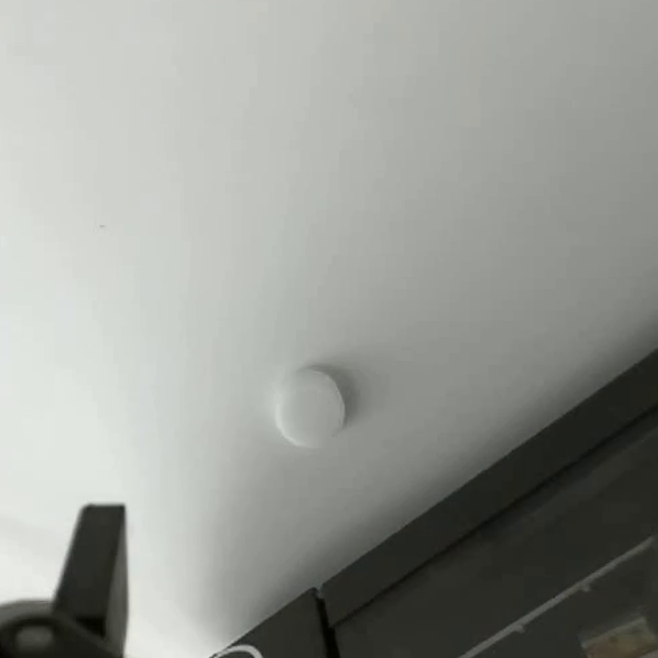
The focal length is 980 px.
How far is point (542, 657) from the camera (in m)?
0.281
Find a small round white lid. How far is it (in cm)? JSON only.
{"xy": [311, 406], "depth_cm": 36.6}
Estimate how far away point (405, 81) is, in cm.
32.4
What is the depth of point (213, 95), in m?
0.332
